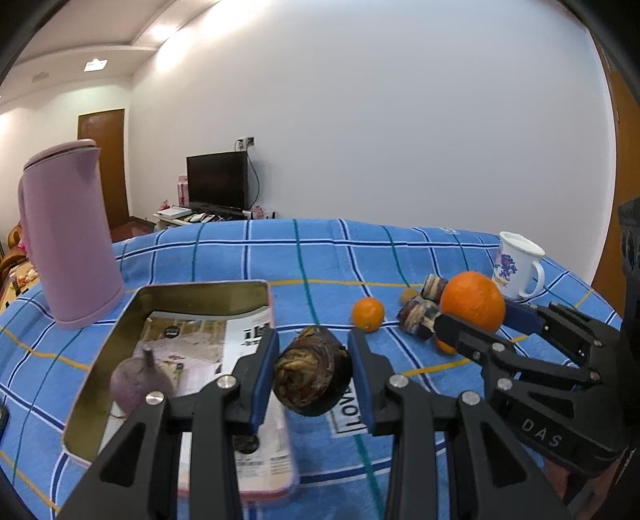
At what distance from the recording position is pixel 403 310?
24.7cm

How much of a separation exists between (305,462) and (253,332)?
0.137m

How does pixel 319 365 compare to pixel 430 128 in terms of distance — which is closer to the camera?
pixel 319 365

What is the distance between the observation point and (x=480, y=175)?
0.959 metres

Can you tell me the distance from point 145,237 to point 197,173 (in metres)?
1.805

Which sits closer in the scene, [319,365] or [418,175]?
[319,365]

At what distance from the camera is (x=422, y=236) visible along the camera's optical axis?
403mm

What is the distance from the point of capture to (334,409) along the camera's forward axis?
0.166m

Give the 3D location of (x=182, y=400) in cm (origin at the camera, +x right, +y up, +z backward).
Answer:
(-4.6, -4.5, -6.9)

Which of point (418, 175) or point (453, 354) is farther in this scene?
point (418, 175)

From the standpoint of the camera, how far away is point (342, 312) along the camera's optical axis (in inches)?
11.06

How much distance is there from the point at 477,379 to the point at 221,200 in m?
1.945

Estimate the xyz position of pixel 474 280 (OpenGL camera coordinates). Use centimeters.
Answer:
(9.8, -0.4, -12.6)

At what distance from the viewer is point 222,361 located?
20.1 cm

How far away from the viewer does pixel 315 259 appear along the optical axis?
0.350m

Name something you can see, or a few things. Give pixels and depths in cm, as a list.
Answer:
- cloth (304,256): 35.1 cm
- stem (138,384): 11.6 cm

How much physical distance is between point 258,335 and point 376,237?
10.07 inches

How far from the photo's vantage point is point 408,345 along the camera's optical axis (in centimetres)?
23.3
